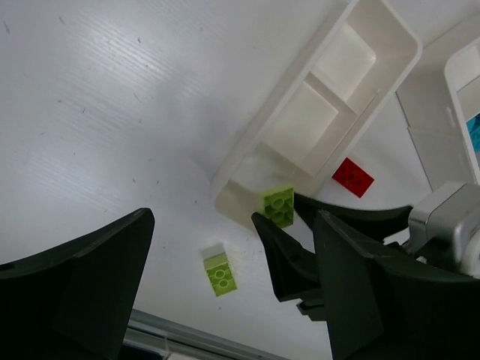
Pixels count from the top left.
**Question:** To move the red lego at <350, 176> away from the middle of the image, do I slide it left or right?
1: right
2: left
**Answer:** 1

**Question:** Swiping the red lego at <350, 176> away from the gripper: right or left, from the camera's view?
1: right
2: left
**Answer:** 1

